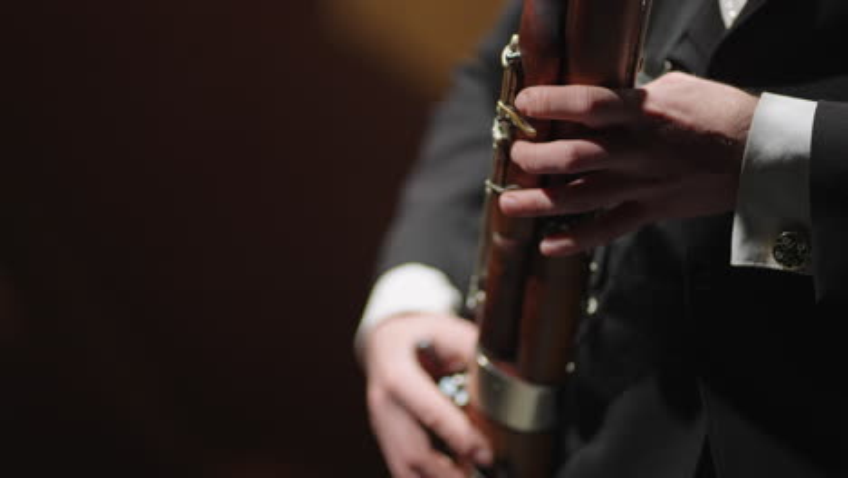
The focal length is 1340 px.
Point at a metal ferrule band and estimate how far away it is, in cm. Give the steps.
Position in the image: (511, 399)
Edges: (472, 375), (555, 424)
Span in pixels = sqrt((555 - 472)^2 + (424 - 375)^2) = 96 px
True span ≈ 7.0 cm
Depth = focal length * true span / span in pixels = 1340 * 7.0 / 96 = 97.7 cm
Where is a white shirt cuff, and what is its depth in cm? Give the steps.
Position in the image: (774, 181)
Edges: (758, 267), (789, 98)
Span in pixels = sqrt((789 - 758)^2 + (267 - 98)^2) = 172 px
True span ≈ 9.9 cm
Depth = focal length * true span / span in pixels = 1340 * 9.9 / 172 = 77.1 cm
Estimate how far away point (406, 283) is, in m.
1.142
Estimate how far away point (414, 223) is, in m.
1.194
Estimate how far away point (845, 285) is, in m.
0.767
